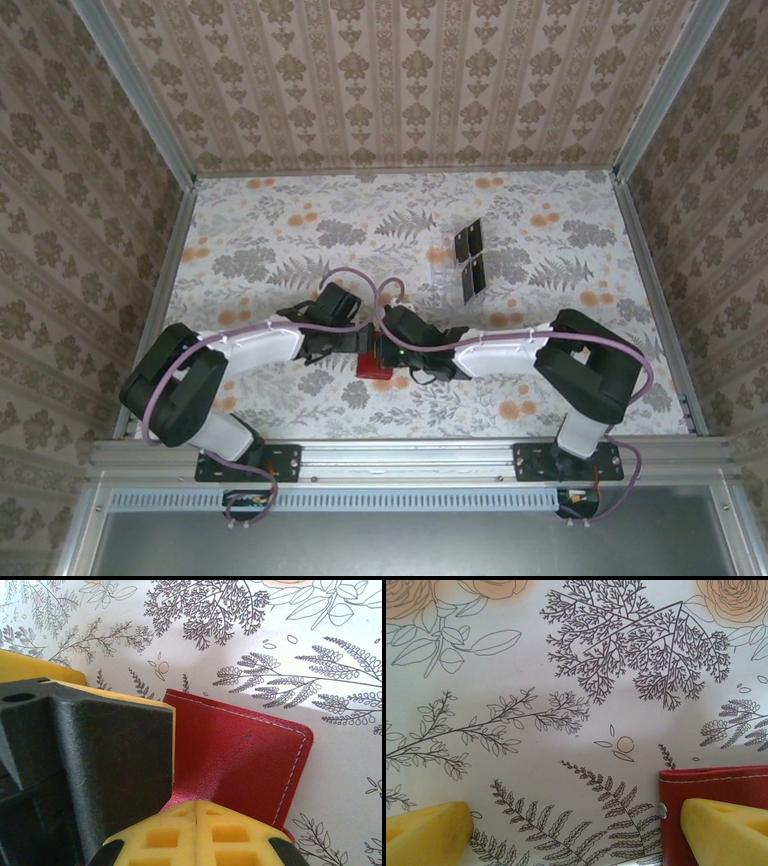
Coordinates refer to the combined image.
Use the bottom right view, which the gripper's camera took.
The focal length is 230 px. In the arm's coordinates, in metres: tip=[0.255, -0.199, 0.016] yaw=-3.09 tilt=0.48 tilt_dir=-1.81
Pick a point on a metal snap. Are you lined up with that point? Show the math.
Metal snap: at (662, 807)
Going straight down, the gripper lands at: (581, 804)
Offset right in the image ≈ 0.034 m
Offset up in the image ≈ -0.002 m
Image right, in the arm's axes = (cos(yaw), sin(yaw)) = (cos(-3.09), sin(-3.09)) = (-0.999, -0.052)
Image up, in the arm's axes = (-sin(yaw), cos(yaw)) = (0.052, -0.999)
Move = offset right * image right + offset up * image up = 0.034 * (-0.999, -0.052) + (-0.002) * (0.052, -0.999) = (-0.034, 0.000) m
Goal = tip + move = (0.255, -0.199) + (-0.034, 0.000) = (0.221, -0.199) m
Length of the move = sqrt((-0.034)^2 + 0.000^2) = 0.034 m
Lined up (within 0.02 m)? 0.034 >= 0.02, so no
